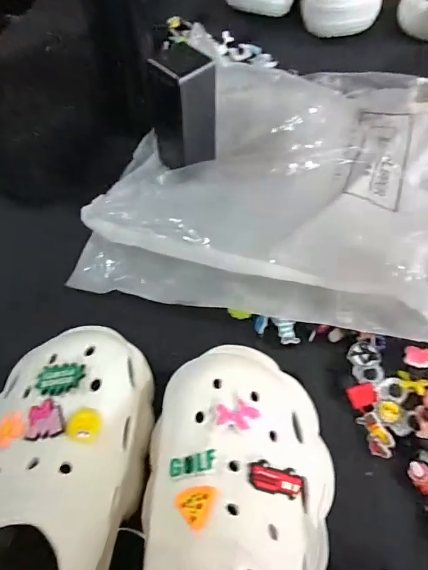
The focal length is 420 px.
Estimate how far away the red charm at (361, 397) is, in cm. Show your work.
Opposite edges: (349, 402), (375, 390)
True size ≈ 2.3 cm
Size in pixels = √((375 − 349)² + (402 − 390)²) = 29 px
Distance = focal length × true size / size in pixels = 420 × 2.3 / 29 = 33.3 cm
